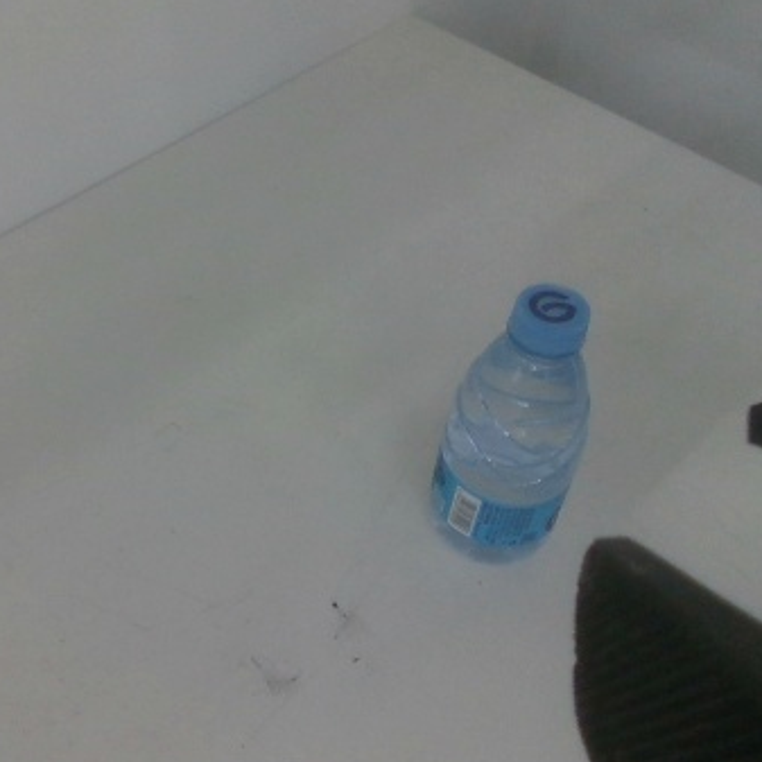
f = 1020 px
Q: Judging by the image, how wide do you think the bottle is, in cm? Just the number.
A: 5.8
Q: The bottle — depth, in cm? Just the number.
A: 45.7
